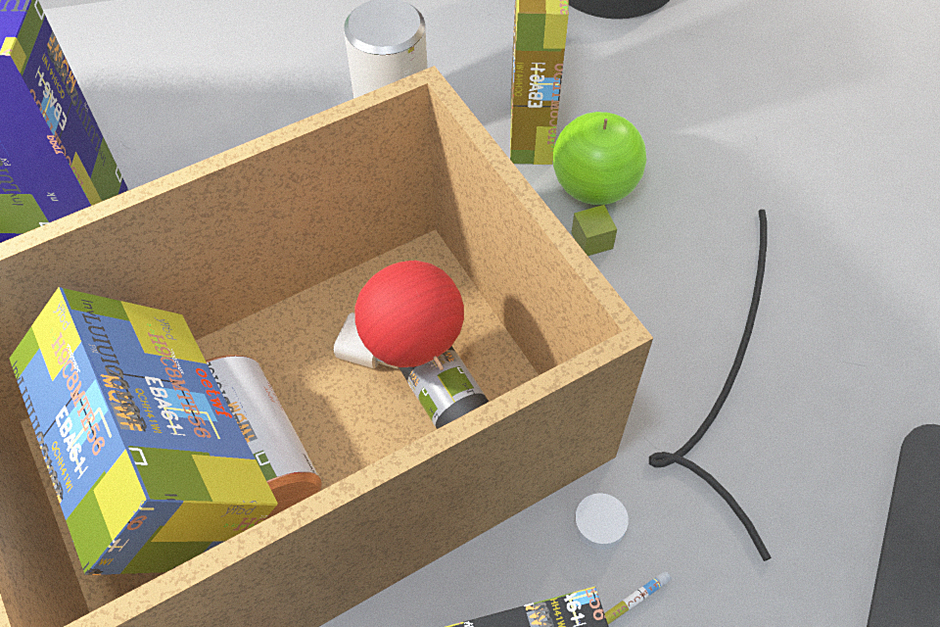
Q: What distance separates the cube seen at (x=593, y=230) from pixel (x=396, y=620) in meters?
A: 0.340 m.
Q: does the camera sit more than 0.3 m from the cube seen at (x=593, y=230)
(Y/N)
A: Y.
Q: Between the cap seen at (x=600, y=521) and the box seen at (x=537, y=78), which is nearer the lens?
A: The cap.
